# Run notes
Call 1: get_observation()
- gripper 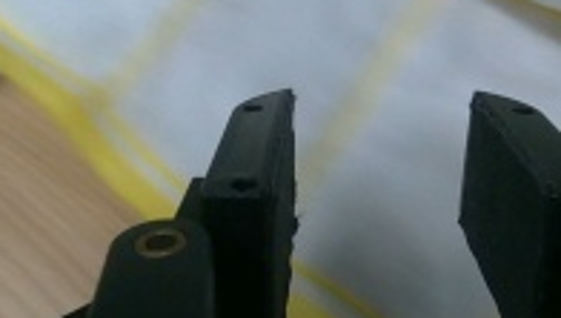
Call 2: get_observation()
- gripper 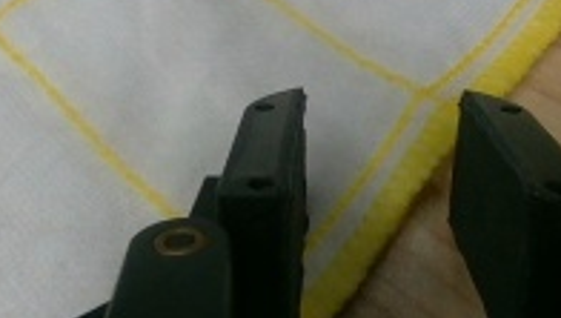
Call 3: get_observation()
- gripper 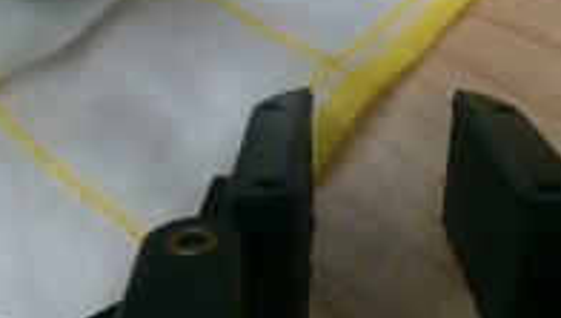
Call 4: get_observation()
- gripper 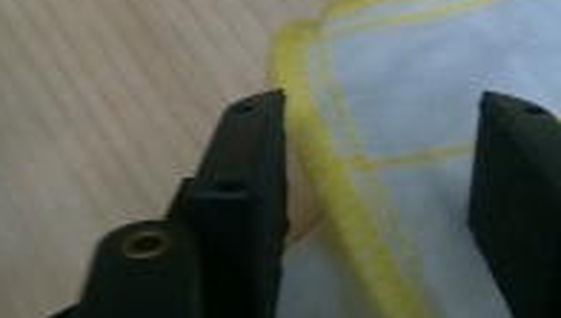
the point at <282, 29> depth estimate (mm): 144
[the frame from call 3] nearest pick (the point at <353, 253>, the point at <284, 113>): point at <284, 113>
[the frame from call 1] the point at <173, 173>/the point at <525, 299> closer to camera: point at <525, 299>
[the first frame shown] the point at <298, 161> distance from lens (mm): 137
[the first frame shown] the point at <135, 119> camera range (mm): 143
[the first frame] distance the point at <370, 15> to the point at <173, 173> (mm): 61
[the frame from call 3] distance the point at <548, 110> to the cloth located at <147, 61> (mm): 80
